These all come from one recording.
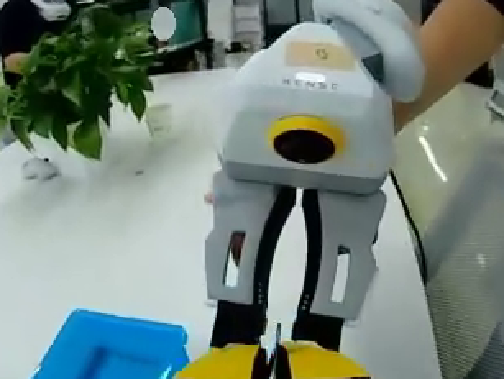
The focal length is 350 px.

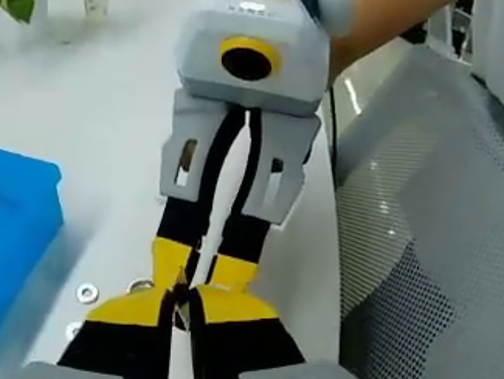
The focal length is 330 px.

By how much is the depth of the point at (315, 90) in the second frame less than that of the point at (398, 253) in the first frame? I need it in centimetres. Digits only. 25.1
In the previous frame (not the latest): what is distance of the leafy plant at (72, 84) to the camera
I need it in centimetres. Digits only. 50.0
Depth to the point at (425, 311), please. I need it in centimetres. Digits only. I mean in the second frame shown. 21.1
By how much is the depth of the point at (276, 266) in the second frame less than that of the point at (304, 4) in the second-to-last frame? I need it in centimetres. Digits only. 531.0
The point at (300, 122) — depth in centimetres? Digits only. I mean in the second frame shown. 17.5
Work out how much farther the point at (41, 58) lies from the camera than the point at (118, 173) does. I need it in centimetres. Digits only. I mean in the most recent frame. 16.2
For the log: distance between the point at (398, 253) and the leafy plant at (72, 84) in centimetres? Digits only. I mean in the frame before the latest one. 55.1
